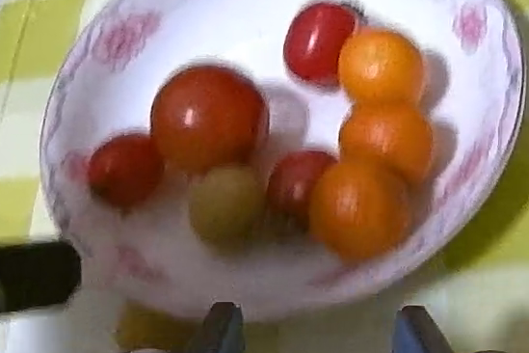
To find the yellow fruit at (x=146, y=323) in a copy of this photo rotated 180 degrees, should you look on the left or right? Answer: right
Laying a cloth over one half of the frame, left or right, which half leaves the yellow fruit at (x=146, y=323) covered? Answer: left
